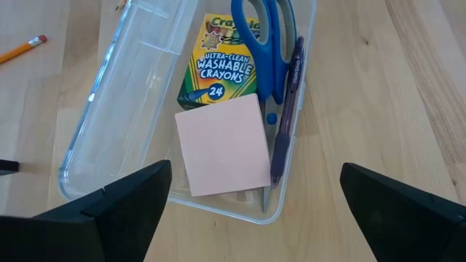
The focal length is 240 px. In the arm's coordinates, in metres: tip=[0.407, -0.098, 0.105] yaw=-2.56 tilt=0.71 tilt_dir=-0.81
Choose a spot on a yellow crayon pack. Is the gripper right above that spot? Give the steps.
Yellow crayon pack: pixel (219, 81)
Where the gripper would land: (265, 195)
Gap right in the picture: about -0.034 m
Gap up in the picture: about 0.094 m
Picture right, in the arm's axes = (cos(yaw), sin(yaw)) = (cos(-2.56), sin(-2.56)) = (-0.836, -0.549)
Picture up, in the arm's axes = (-sin(yaw), cos(yaw)) = (0.549, -0.836)
Move = gap right * picture right + gap up * picture up = -0.034 * (-0.836, -0.549) + 0.094 * (0.549, -0.836) = (0.080, -0.060) m
New position = tip + move = (0.407, -0.098) + (0.080, -0.060) = (0.487, -0.158) m
Distance to move = sqrt(0.080^2 + (-0.060)^2) = 0.100 m
Lined up (within 0.02 m)? 0.100 >= 0.02, so no
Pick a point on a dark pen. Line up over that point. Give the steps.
Dark pen: pixel (282, 139)
Where the gripper would land: (265, 195)
Gap right in the picture: about 0.017 m
Gap up in the picture: about 0.041 m
Picture right, in the arm's axes = (cos(yaw), sin(yaw)) = (cos(-2.56), sin(-2.56)) = (-0.836, -0.549)
Picture up, in the arm's axes = (-sin(yaw), cos(yaw)) = (0.549, -0.836)
Move = gap right * picture right + gap up * picture up = 0.017 * (-0.836, -0.549) + 0.041 * (0.549, -0.836) = (0.008, -0.044) m
New position = tip + move = (0.407, -0.098) + (0.008, -0.044) = (0.415, -0.142) m
Distance to move = sqrt(0.008^2 + (-0.044)^2) = 0.045 m
Already lined up (within 0.02 m)? 0.045 >= 0.02, so no
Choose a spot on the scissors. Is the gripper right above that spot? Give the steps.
Scissors: pixel (272, 65)
Where the gripper would land: (265, 195)
Gap right in the picture: about 0.013 m
Gap up in the picture: about 0.099 m
Picture right, in the arm's axes = (cos(yaw), sin(yaw)) = (cos(-2.56), sin(-2.56)) = (-0.836, -0.549)
Picture up, in the arm's axes = (-sin(yaw), cos(yaw)) = (0.549, -0.836)
Move = gap right * picture right + gap up * picture up = 0.013 * (-0.836, -0.549) + 0.099 * (0.549, -0.836) = (0.043, -0.090) m
New position = tip + move = (0.407, -0.098) + (0.043, -0.090) = (0.450, -0.188) m
Distance to move = sqrt(0.043^2 + (-0.090)^2) = 0.100 m
Lined up (within 0.02 m)? 0.100 >= 0.02, so no
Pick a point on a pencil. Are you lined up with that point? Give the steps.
Pencil: pixel (39, 39)
Where the gripper would land: (265, 195)
Gap right in the picture: about -0.284 m
Gap up in the picture: about 0.198 m
Picture right, in the arm's axes = (cos(yaw), sin(yaw)) = (cos(-2.56), sin(-2.56)) = (-0.836, -0.549)
Picture up, in the arm's axes = (-sin(yaw), cos(yaw)) = (0.549, -0.836)
Move = gap right * picture right + gap up * picture up = -0.284 * (-0.836, -0.549) + 0.198 * (0.549, -0.836) = (0.346, -0.010) m
New position = tip + move = (0.407, -0.098) + (0.346, -0.010) = (0.753, -0.108) m
Distance to move = sqrt(0.346^2 + (-0.010)^2) = 0.346 m
Lined up (within 0.02 m)? 0.346 >= 0.02, so no
